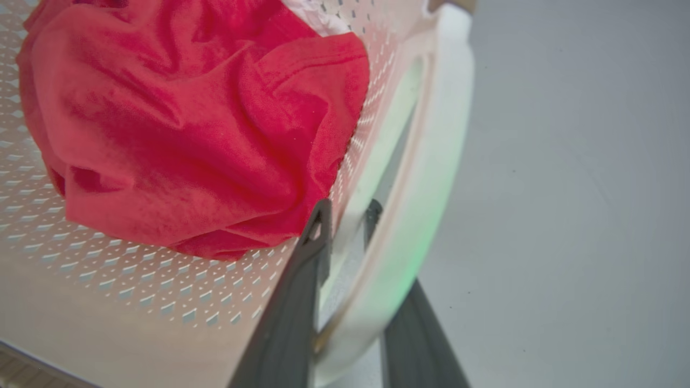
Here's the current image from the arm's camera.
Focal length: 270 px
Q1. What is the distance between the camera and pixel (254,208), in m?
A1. 0.195 m

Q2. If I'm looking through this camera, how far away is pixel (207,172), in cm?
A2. 19.3 cm

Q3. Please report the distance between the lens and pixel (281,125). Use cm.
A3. 19.9 cm

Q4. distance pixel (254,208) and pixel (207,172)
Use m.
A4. 0.042 m

